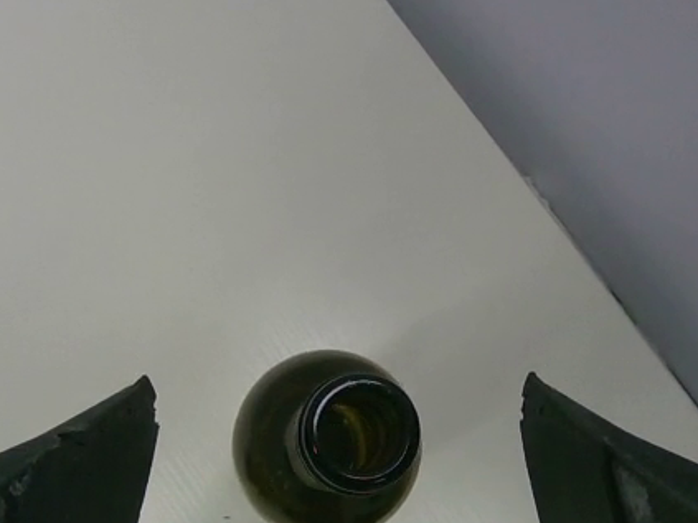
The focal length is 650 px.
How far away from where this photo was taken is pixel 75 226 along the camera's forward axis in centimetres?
45.0

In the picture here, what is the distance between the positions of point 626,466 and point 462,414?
1.159 feet

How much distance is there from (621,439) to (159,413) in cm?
36.1

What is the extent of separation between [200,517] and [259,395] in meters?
0.20

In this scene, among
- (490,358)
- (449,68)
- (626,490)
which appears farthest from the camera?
(449,68)

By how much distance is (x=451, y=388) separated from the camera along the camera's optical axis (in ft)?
1.45

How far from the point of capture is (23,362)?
16.47 inches

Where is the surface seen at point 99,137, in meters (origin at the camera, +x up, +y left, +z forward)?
(0.087, 0.177, 0.472)

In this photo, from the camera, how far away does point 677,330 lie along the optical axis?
1.532 feet

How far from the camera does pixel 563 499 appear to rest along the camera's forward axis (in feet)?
0.38

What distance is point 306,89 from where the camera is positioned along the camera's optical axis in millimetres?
501

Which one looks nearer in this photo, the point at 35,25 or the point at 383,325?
the point at 383,325

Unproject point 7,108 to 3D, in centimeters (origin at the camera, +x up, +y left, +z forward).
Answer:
(10.8, 24.2, 47.2)

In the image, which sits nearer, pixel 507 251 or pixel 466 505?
pixel 466 505

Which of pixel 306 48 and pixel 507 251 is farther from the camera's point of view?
pixel 306 48

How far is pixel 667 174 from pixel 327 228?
8.91 inches

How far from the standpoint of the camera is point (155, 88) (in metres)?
0.49

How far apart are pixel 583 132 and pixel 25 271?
1.280 feet

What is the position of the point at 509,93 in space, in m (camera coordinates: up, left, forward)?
(0.126, -0.121, 0.496)

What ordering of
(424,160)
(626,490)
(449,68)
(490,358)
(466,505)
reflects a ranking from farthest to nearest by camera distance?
1. (449,68)
2. (424,160)
3. (490,358)
4. (466,505)
5. (626,490)

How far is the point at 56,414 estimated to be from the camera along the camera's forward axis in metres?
0.41

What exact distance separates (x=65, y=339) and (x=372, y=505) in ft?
0.93

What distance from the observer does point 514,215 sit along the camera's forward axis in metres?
0.49
